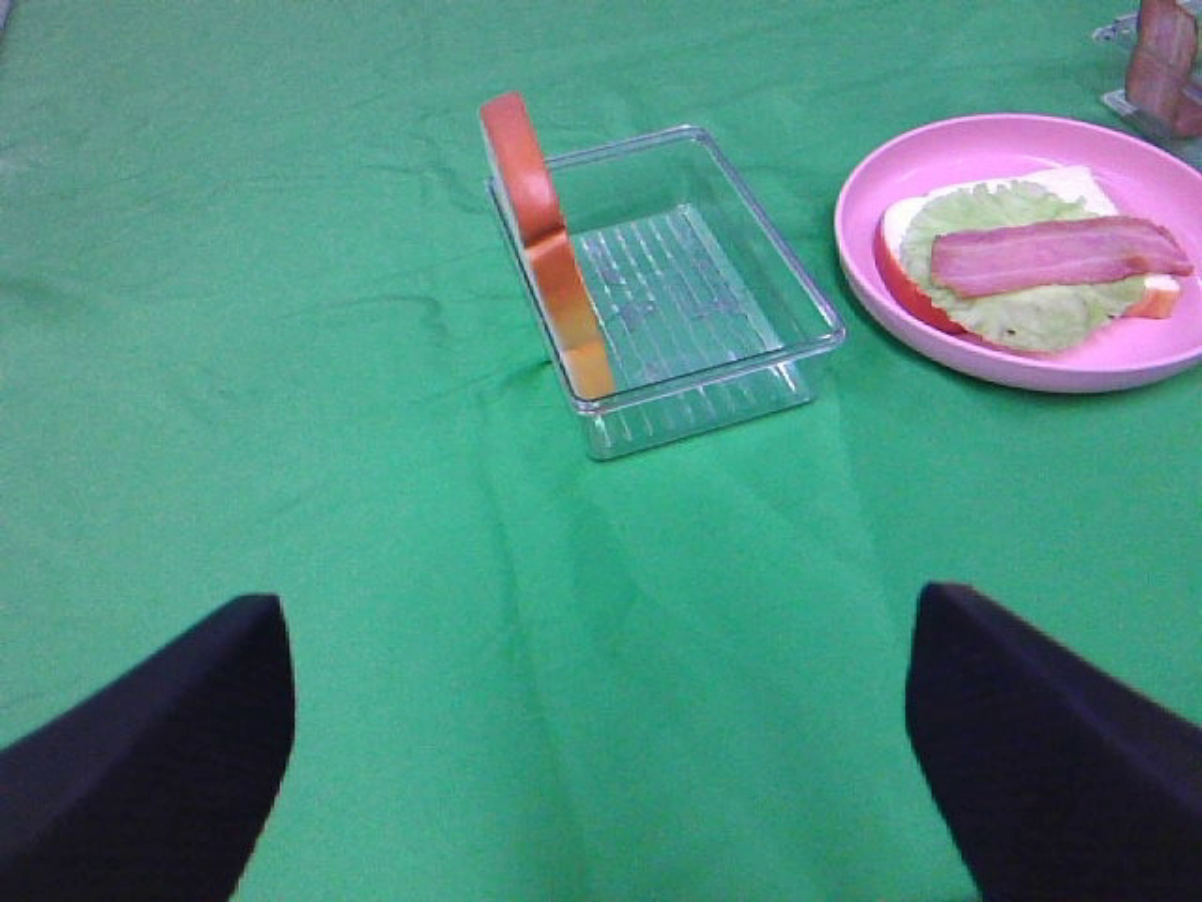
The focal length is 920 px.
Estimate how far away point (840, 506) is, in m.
0.424
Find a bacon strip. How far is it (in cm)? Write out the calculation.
Pixel: (1103, 248)
Edges: (933, 267), (1174, 242)
Apparent size = sqrt((1174 - 933)^2 + (267 - 242)^2) = 242 px
True size: about 12.8 cm
Distance = focal length * true size / apparent size = 920 * 12.8 / 242 = 48.7 cm
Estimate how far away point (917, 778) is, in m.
0.344
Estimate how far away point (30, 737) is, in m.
0.084
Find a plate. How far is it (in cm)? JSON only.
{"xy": [1146, 179], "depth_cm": 53.4}
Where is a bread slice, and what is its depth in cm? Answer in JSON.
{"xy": [1071, 183], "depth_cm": 53.2}
